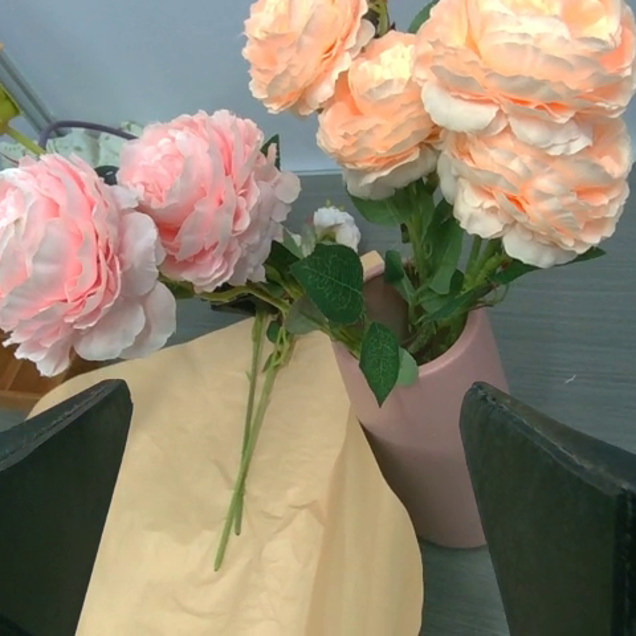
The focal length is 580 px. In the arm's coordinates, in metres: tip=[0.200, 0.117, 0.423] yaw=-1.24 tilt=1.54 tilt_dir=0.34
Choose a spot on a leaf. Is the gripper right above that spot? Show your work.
Leaf: pixel (380, 363)
Spot straight below the gripper: below the picture
Gap right in the picture ≈ 0.004 m
Gap up in the picture ≈ 0.091 m
Picture right, in the arm's axes = (cos(yaw), sin(yaw)) = (cos(-1.24), sin(-1.24)) = (0.325, -0.946)
Picture up, in the arm's axes = (-sin(yaw), cos(yaw)) = (0.946, 0.325)
Move = gap right * picture right + gap up * picture up = 0.004 * (0.325, -0.946) + 0.091 * (0.946, 0.325) = (0.087, 0.026) m
Goal = tip + move = (0.200, 0.117) + (0.087, 0.026) = (0.287, 0.143) m
Length of the move = sqrt(0.087^2 + 0.026^2) = 0.091 m
Lined up (within 0.02 m)? 0.091 >= 0.02, so no
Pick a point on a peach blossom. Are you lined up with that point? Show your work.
Peach blossom: pixel (306, 33)
Spot straight below the gripper: below the picture
Gap right in the picture ≈ 0.009 m
Gap up in the picture ≈ 0.175 m
Picture right, in the arm's axes = (cos(yaw), sin(yaw)) = (cos(-1.24), sin(-1.24)) = (0.325, -0.946)
Picture up, in the arm's axes = (-sin(yaw), cos(yaw)) = (0.946, 0.325)
Move = gap right * picture right + gap up * picture up = 0.009 * (0.325, -0.946) + 0.175 * (0.946, 0.325) = (0.168, 0.048) m
Goal = tip + move = (0.200, 0.117) + (0.168, 0.048) = (0.368, 0.165) m
Length of the move = sqrt(0.168^2 + 0.048^2) = 0.175 m
Lined up (within 0.02 m)? 0.175 >= 0.02, so no
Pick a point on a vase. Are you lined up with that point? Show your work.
Vase: pixel (412, 427)
Spot straight below the gripper: below the picture
Gap right in the picture ≈ 0.008 m
Gap up in the picture ≈ 0.084 m
Picture right, in the arm's axes = (cos(yaw), sin(yaw)) = (cos(-1.24), sin(-1.24)) = (0.325, -0.946)
Picture up, in the arm's axes = (-sin(yaw), cos(yaw)) = (0.946, 0.325)
Move = gap right * picture right + gap up * picture up = 0.008 * (0.325, -0.946) + 0.084 * (0.946, 0.325) = (0.082, 0.020) m
Goal = tip + move = (0.200, 0.117) + (0.082, 0.020) = (0.282, 0.137) m
Length of the move = sqrt(0.082^2 + 0.020^2) = 0.084 m
Lined up (within 0.02 m)? 0.084 >= 0.02, so no
